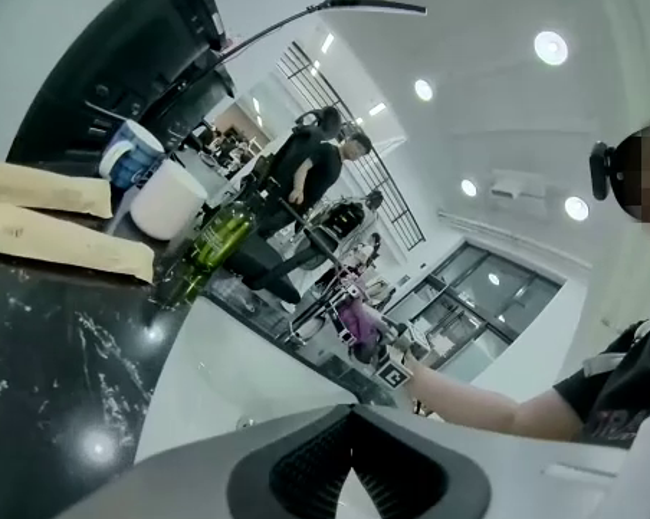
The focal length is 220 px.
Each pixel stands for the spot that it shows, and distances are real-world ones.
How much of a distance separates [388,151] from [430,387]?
646.6 cm

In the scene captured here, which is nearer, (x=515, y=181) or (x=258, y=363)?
(x=258, y=363)

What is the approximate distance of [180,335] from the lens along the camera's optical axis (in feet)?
0.731

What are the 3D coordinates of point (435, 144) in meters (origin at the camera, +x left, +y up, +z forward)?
(-2.889, 3.253, 5.334)

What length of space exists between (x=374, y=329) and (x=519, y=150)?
5551 millimetres

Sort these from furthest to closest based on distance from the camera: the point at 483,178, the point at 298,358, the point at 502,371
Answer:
the point at 483,178
the point at 502,371
the point at 298,358

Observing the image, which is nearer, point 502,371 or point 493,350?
point 502,371

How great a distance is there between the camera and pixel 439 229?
6850mm

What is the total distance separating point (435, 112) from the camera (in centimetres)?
455.3

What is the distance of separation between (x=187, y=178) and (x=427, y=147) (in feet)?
22.207

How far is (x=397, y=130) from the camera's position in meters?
5.526

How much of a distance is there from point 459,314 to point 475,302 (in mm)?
515

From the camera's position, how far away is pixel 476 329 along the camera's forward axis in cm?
409.7

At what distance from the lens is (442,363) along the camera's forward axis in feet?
13.475

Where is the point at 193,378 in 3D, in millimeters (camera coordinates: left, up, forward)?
(140, -117, 188)

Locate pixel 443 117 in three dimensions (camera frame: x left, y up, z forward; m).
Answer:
(-2.710, 3.544, 4.477)

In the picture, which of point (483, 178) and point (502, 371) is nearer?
point (502, 371)

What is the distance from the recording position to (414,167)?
6.046 meters

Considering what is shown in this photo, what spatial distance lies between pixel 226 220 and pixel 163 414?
272mm

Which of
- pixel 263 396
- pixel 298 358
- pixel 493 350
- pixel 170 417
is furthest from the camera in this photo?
pixel 493 350

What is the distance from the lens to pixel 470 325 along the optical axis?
427.8 cm

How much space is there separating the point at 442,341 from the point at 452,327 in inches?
17.84

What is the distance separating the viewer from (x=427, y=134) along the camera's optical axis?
522.8 cm
